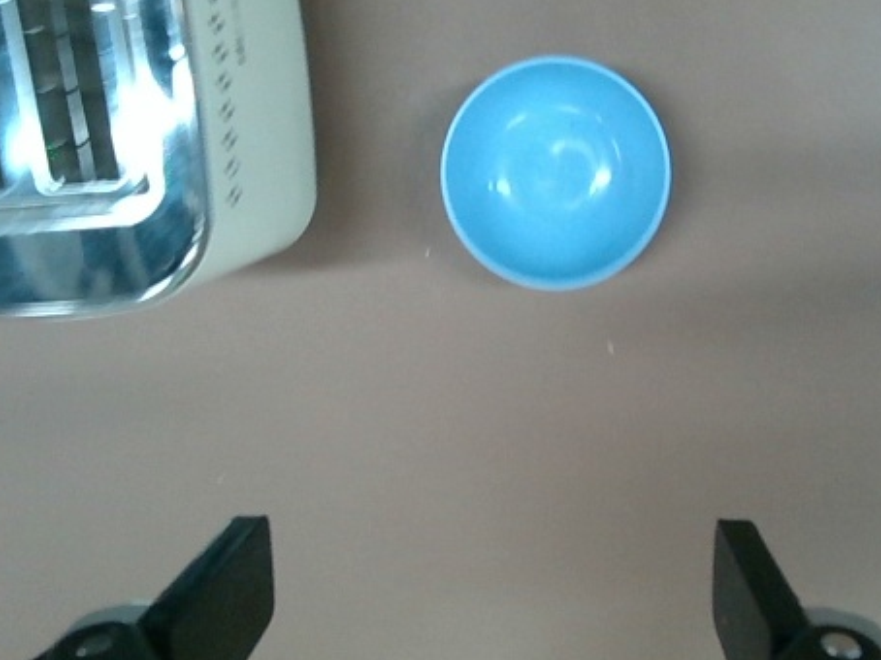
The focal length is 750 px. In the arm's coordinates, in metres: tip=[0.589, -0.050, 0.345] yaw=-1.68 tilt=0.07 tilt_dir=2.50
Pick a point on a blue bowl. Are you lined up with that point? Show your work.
Blue bowl: pixel (557, 164)
Going straight down, the gripper lands at: (542, 296)
Gap right in the picture: about 0.012 m
Gap up in the picture: about 0.088 m
Picture right, in the arm's axes = (cos(yaw), sin(yaw)) = (cos(-1.68), sin(-1.68)) = (-0.109, -0.994)
Picture up, in the arm's axes = (-sin(yaw), cos(yaw)) = (0.994, -0.109)
Move = gap right * picture right + gap up * picture up = 0.012 * (-0.109, -0.994) + 0.088 * (0.994, -0.109) = (0.086, -0.022) m
Goal = tip + move = (0.589, -0.050) + (0.086, -0.022) = (0.675, -0.072) m
Distance to move = sqrt(0.086^2 + (-0.022)^2) = 0.089 m
Lined up (within 0.02 m)? 0.089 >= 0.02, so no
